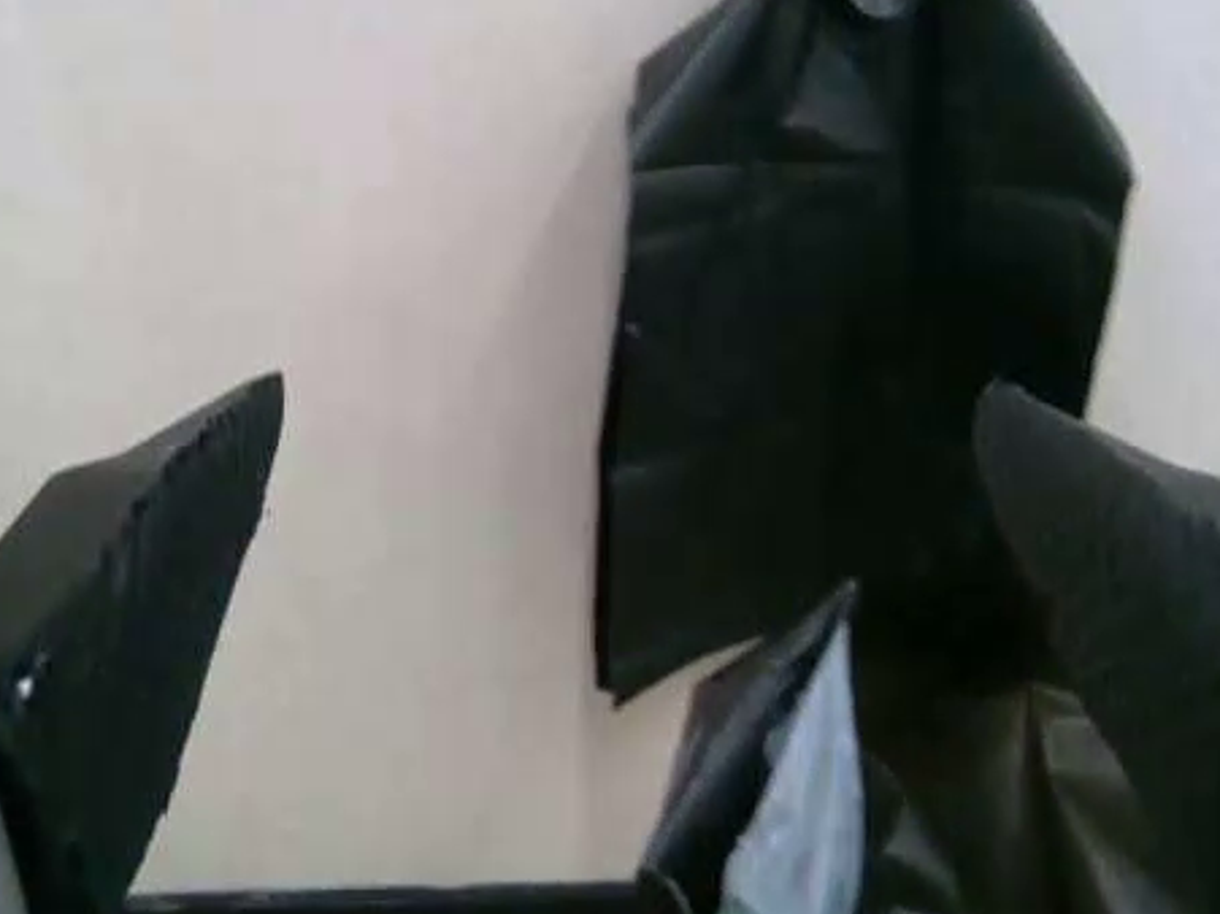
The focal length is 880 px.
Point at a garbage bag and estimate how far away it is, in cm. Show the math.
Location: (880, 179)
Edge pixels: (630, 210), (1115, 255)
Apparent size = sqrt((1115 - 630)**2 + (255 - 210)**2) = 487 px
Real size ~ 27.4 cm
Distance = focal length * real size / apparent size = 880 * 27.4 / 487 = 49.5 cm
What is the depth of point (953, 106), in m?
0.480
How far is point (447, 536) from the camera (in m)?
0.556
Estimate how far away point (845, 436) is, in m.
0.529
